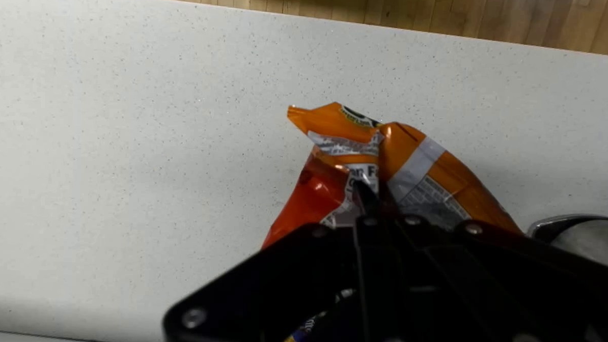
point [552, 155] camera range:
57.9 centimetres
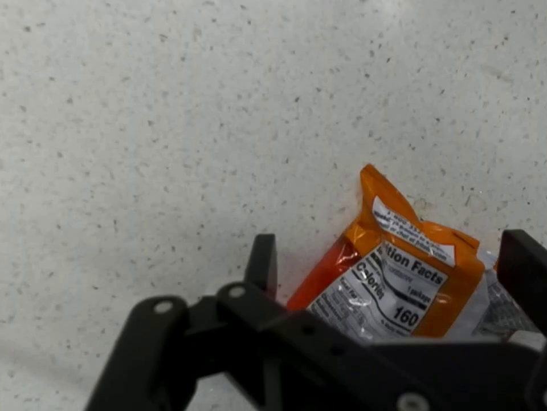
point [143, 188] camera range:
20.5 centimetres
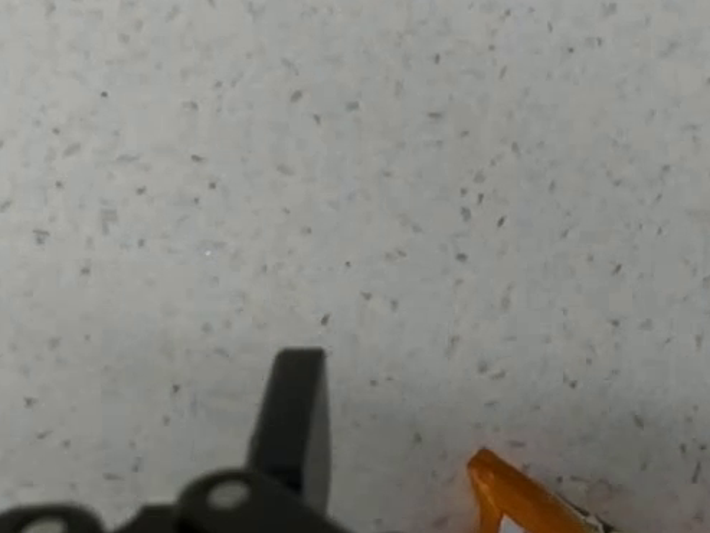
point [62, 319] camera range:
23.8 centimetres
